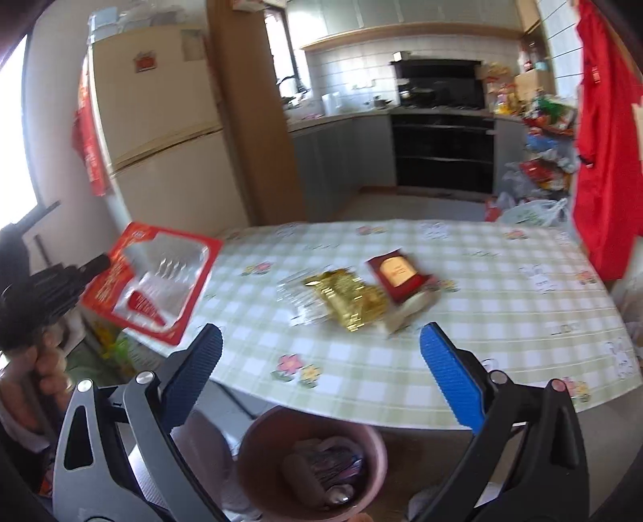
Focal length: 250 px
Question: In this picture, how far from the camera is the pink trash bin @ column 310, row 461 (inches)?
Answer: Approximately 16.6 in.

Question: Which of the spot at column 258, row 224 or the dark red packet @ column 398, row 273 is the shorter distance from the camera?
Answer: The dark red packet @ column 398, row 273.

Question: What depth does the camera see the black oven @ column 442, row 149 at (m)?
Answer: Approximately 1.751 m.

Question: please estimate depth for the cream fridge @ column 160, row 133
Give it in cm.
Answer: Approximately 61.6 cm.

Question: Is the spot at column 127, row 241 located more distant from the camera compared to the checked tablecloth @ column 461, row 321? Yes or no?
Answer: No.

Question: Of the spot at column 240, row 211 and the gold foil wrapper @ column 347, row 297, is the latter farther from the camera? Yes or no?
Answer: No.

